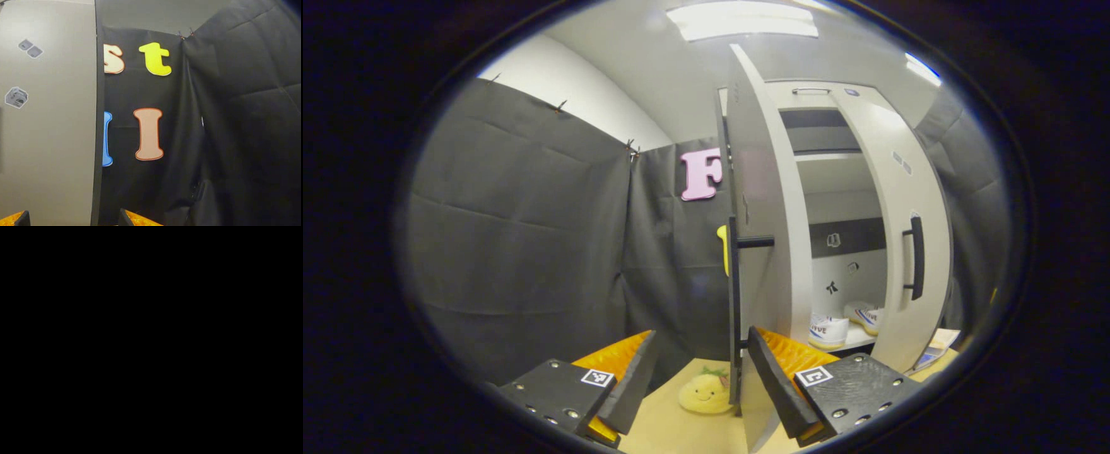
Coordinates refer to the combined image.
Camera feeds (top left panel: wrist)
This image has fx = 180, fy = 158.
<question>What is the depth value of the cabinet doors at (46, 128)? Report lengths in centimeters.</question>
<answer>29.4</answer>
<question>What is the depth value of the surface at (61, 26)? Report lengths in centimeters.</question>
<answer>34.7</answer>
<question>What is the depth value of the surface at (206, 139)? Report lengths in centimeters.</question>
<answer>104.4</answer>
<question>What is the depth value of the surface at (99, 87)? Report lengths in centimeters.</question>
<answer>36.4</answer>
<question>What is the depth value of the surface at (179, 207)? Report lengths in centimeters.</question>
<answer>97.6</answer>
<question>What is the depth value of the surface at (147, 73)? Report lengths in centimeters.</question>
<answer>109.4</answer>
